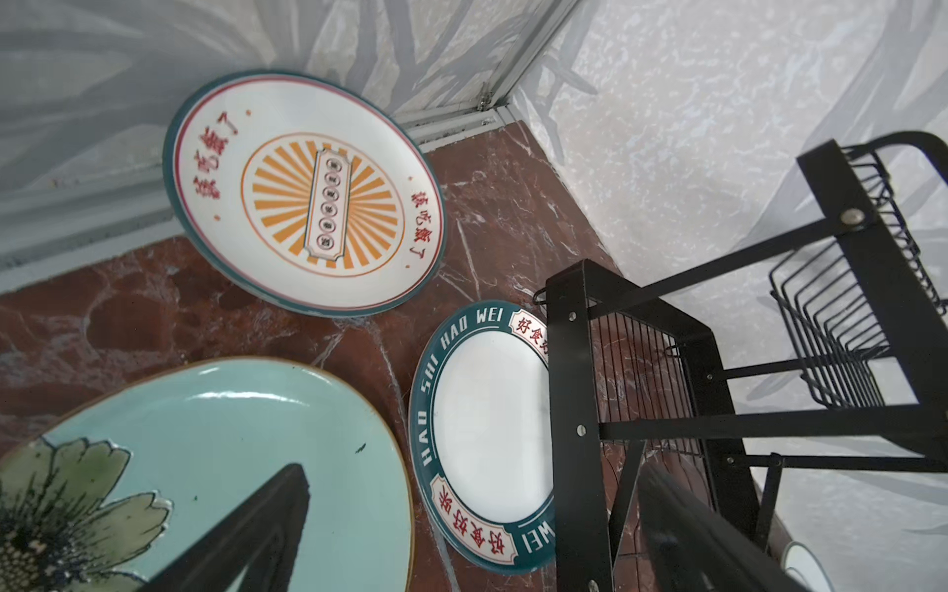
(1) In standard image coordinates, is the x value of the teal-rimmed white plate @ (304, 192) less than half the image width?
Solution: Yes
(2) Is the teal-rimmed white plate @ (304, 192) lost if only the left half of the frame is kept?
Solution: No
